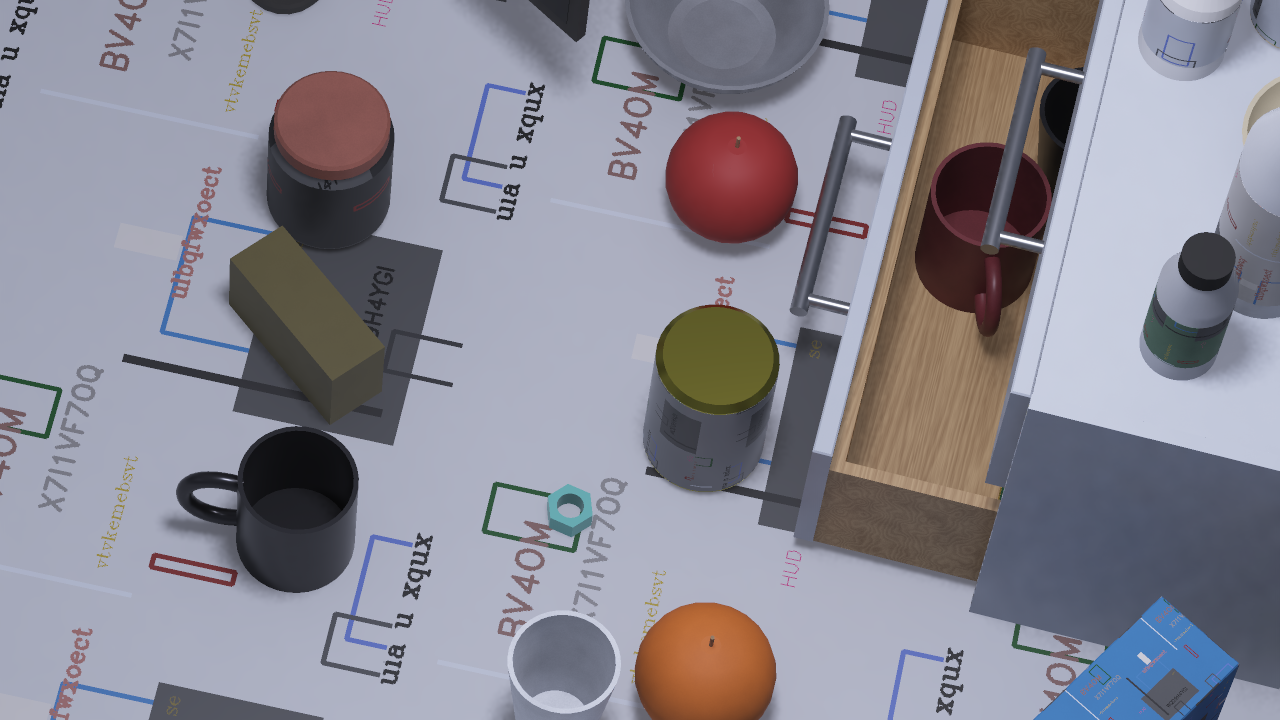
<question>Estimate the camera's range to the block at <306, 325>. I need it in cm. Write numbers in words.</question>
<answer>three hundred thirty-two centimetres</answer>
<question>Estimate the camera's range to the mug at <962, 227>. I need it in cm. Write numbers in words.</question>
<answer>three hundred forty-four centimetres</answer>
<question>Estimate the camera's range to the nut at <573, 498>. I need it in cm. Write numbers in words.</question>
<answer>three hundred thirty-four centimetres</answer>
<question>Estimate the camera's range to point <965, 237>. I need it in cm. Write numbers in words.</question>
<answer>three hundred thirty-four centimetres</answer>
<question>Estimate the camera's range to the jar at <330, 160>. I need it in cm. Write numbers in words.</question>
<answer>three hundred thirty-three centimetres</answer>
